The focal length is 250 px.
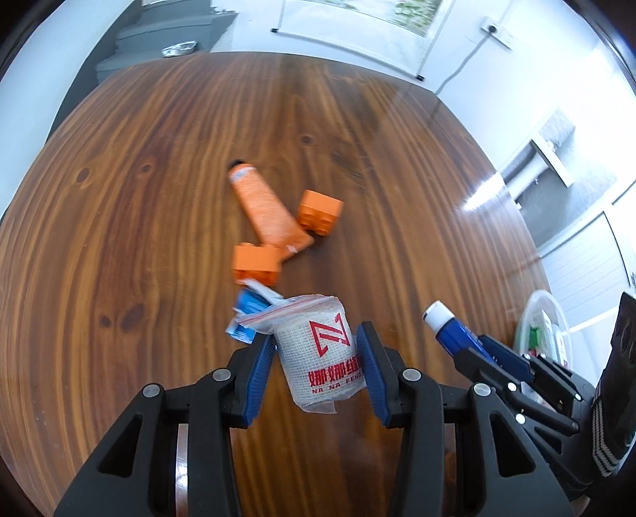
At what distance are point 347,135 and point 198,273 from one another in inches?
10.50

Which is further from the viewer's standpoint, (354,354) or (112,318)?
(112,318)

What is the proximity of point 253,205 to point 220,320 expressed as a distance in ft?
0.33

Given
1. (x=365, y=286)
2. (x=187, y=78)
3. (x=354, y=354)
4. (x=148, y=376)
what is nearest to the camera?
(x=354, y=354)

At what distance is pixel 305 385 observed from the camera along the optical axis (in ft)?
0.32

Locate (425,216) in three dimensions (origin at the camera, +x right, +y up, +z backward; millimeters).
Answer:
(135, 59, -271)

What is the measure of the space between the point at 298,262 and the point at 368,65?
117.7cm

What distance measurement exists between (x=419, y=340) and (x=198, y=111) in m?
0.40

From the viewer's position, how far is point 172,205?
0.20m

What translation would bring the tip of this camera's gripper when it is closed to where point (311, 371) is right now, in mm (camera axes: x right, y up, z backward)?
(0, -10, 35)

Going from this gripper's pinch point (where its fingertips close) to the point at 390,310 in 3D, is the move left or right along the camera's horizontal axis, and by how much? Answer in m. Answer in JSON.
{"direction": "right", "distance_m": 0.069}

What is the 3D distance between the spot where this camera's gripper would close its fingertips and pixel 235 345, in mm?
73

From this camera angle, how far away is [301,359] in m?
0.10

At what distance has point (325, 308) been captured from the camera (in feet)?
0.34

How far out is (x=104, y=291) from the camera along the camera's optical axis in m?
0.15

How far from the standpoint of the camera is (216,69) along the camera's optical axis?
1.154ft

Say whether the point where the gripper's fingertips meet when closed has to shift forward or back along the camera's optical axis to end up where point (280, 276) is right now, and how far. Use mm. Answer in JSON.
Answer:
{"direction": "forward", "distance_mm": 69}

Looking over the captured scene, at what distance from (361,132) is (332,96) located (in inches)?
4.58

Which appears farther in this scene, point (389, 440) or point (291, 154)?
point (291, 154)

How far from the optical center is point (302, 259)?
211 millimetres

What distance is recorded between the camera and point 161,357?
0.492ft

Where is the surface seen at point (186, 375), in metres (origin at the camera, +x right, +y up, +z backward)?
(-0.093, -0.081, -0.150)

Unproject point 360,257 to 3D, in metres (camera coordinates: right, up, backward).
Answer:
(0.044, 0.007, -0.225)

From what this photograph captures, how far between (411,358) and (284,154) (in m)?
0.25

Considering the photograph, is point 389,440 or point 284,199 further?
point 284,199

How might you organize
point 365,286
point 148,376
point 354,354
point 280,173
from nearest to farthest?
point 354,354 < point 148,376 < point 365,286 < point 280,173

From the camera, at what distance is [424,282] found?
9.05 inches
